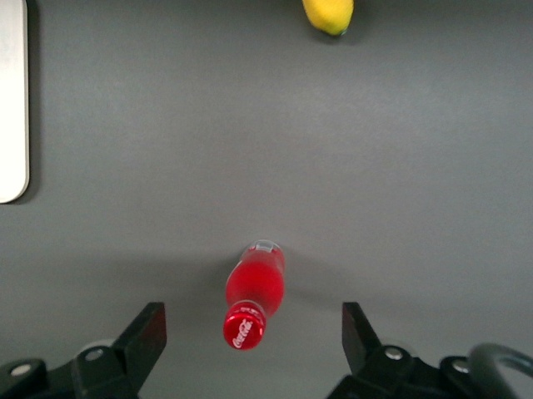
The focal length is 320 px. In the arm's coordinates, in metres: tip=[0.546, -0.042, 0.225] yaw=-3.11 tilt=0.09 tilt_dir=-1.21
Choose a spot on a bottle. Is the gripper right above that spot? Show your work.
Bottle: at (252, 293)
Going straight down, the gripper lands at: (269, 234)
Gap right in the picture ≈ -0.007 m
Gap up in the picture ≈ -0.019 m
Picture right, in the arm's axes = (cos(yaw), sin(yaw)) = (cos(-3.11), sin(-3.11)) = (-1.000, -0.032)
Picture up, in the arm's axes = (-sin(yaw), cos(yaw)) = (0.032, -1.000)
Move = gap right × picture right + gap up × picture up = -0.007 × (-1.000, -0.032) + (-0.019) × (0.032, -1.000) = (0.006, 0.019) m
Goal = tip + move = (0.546, -0.042) + (0.006, 0.019) = (0.552, -0.023) m
Distance to move = √(0.006² + 0.019²) = 0.01992 m
Lined up (within 0.02 m)? 0.01992 < 0.02, so yes
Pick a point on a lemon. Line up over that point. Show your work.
Lemon: at (328, 14)
Going straight down, the gripper lands at: (269, 234)
Gap right in the picture ≈ 0.069 m
Gap up in the picture ≈ 0.239 m
Picture right, in the arm's axes = (cos(yaw), sin(yaw)) = (cos(-3.11), sin(-3.11)) = (-1.000, -0.032)
Picture up, in the arm's axes = (-sin(yaw), cos(yaw)) = (0.032, -1.000)
Move = gap right × picture right + gap up × picture up = 0.069 × (-1.000, -0.032) + 0.239 × (0.032, -1.000) = (-0.061, -0.241) m
Goal = tip + move = (0.546, -0.042) + (-0.061, -0.241) = (0.485, -0.283) m
Distance to move = √((-0.061)² + (-0.241)²) = 0.249 m
Lined up before moving (within 0.02 m)? 0.249 ≥ 0.02, so no
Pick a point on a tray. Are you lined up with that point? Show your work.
Tray: at (12, 100)
Going straight down, the gripper lands at: (269, 234)
Gap right in the picture ≈ -0.310 m
Gap up in the picture ≈ 0.169 m
Picture right, in the arm's axes = (cos(yaw), sin(yaw)) = (cos(-3.11), sin(-3.11)) = (-1.000, -0.032)
Picture up, in the arm's axes = (-sin(yaw), cos(yaw)) = (0.032, -1.000)
Move = gap right × picture right + gap up × picture up = -0.310 × (-1.000, -0.032) + 0.169 × (0.032, -1.000) = (0.315, -0.159) m
Goal = tip + move = (0.546, -0.042) + (0.315, -0.159) = (0.861, -0.201) m
Distance to move = √(0.315² + (-0.159)²) = 0.353 m
Lined up (within 0.02 m)? 0.353 ≥ 0.02, so no
